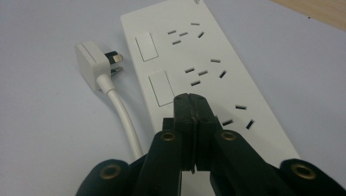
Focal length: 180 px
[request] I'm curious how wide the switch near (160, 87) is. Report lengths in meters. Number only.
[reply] 0.014
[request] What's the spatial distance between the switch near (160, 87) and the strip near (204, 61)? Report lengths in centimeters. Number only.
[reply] 4.3
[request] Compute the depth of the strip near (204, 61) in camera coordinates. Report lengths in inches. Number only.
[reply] 5.8
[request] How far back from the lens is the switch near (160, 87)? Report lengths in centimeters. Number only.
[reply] 14.2
